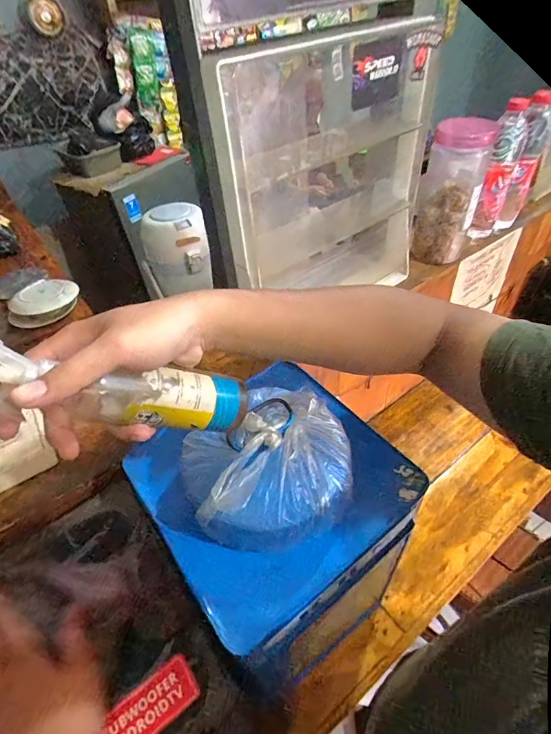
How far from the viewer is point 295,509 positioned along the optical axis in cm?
33.4

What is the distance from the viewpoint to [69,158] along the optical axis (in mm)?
1644

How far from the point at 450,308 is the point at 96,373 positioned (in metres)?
0.318

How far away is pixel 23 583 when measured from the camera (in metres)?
0.380

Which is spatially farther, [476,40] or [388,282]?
[388,282]

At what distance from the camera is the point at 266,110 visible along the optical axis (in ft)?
1.264

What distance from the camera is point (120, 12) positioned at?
1.771m

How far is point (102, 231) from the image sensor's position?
1.861m

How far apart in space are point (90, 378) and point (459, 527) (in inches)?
26.60

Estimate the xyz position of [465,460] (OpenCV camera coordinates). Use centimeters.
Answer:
(36.3, 17.8, 75.9)

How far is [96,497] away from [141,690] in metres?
0.193

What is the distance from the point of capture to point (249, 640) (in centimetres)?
31.2

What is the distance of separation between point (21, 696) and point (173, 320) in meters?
0.332

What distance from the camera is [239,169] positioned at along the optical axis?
1.349ft

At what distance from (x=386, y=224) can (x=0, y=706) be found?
68.1 cm

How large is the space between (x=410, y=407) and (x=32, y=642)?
73.8 cm

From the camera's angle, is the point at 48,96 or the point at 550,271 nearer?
the point at 550,271

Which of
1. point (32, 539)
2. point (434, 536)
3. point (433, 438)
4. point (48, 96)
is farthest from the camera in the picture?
point (48, 96)

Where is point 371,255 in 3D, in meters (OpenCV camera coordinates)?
(0.156, -0.181, 0.645)

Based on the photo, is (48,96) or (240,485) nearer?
(240,485)

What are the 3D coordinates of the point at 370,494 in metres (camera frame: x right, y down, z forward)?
(0.091, 0.122, 0.382)

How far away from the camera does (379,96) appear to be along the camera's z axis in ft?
1.494

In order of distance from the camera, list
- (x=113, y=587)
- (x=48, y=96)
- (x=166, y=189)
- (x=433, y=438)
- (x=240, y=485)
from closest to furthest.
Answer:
(x=240, y=485) < (x=113, y=587) < (x=433, y=438) < (x=166, y=189) < (x=48, y=96)
